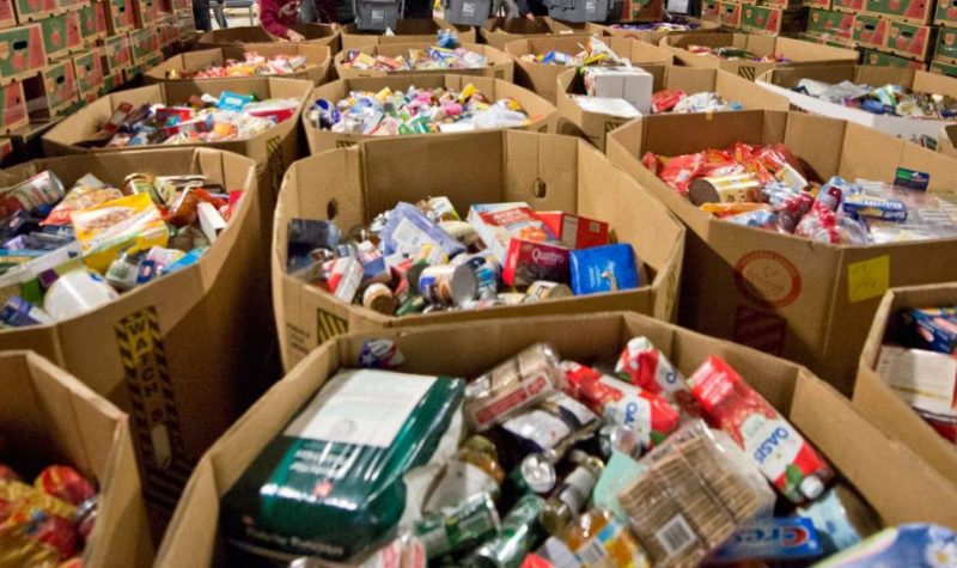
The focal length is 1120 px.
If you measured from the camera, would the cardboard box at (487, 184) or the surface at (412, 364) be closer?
The surface at (412, 364).
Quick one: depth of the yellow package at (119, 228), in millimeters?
2544 millimeters.
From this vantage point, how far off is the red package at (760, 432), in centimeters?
187.5 centimeters.
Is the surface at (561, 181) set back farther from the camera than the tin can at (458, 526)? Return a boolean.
True
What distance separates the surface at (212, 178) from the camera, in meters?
2.943 meters.
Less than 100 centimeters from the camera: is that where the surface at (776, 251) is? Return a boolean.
False
